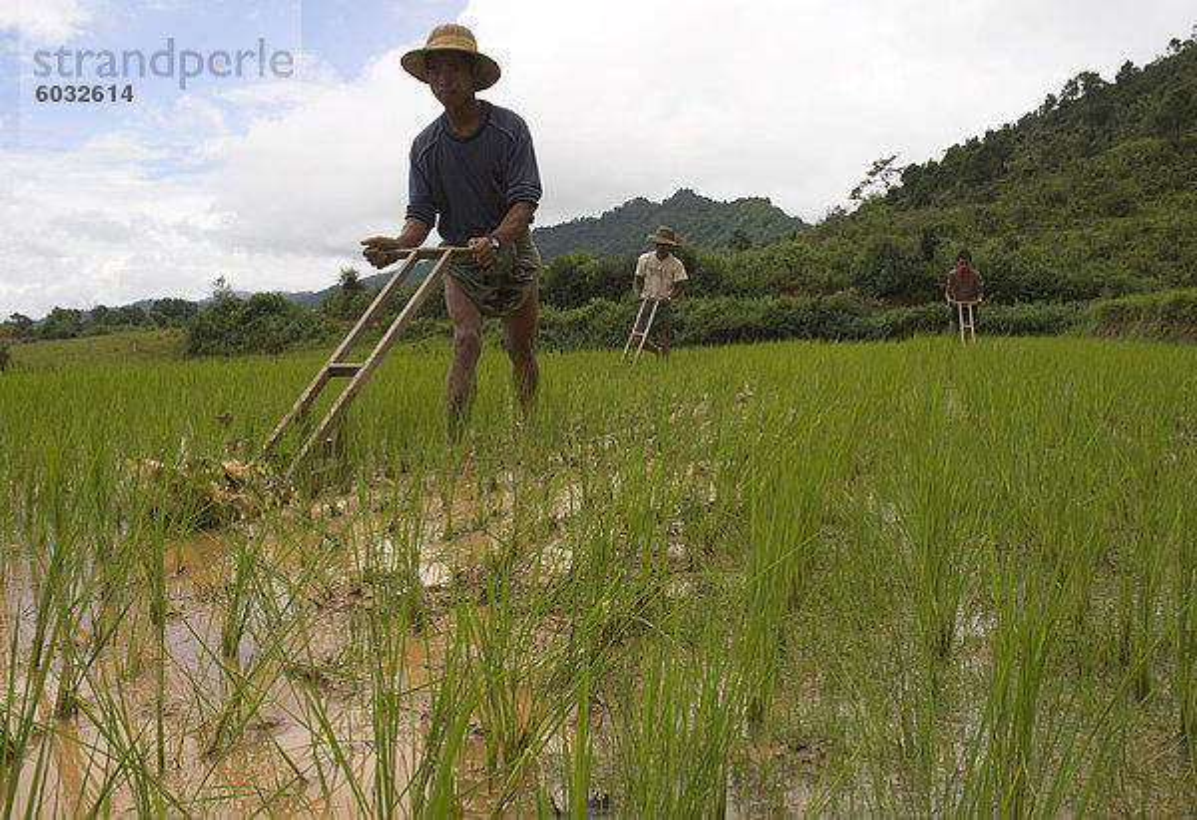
(1) I'd like the distance from the camera to the man wearing conical hat at (473, 212).
Solution: about 12.3ft
(2) I'd like the distance from the camera to the blue t-shirt at (471, 174).
Solution: about 12.1ft
(3) I'd like the distance from the camera to the wooden rake at (360, 366).
Solution: about 9.8ft
(4) I'd like the distance from the camera to the straw hat at (451, 44).
Solution: about 11.0ft
(5) Check whether the blue t-shirt at (471, 174) measures more than 3ft from side to side.
Solution: no
(6) Which has the bigger maximum extent, the straw hat at (451, 44) or the man wearing conical hat at (473, 212)?
Solution: the man wearing conical hat
